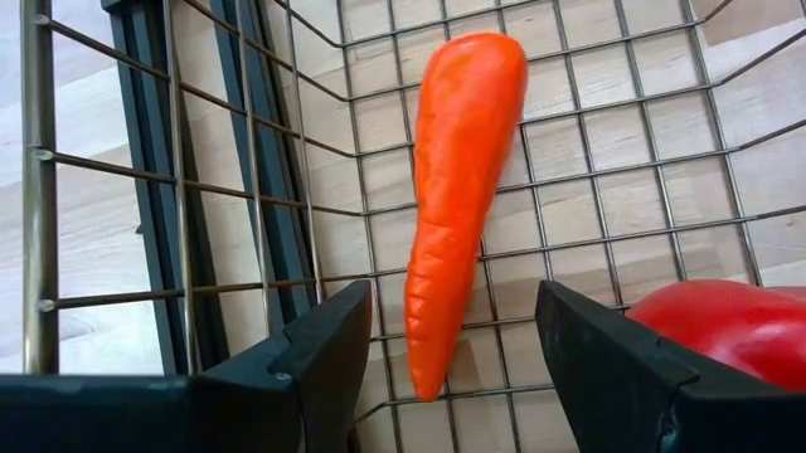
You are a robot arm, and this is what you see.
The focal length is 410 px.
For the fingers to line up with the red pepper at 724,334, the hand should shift 0.065 m right.
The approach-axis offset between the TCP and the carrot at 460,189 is 0.042 m.
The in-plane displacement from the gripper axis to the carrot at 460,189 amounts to 0.008 m right and 0.020 m up.
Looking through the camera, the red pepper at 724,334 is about 0.095 m away.
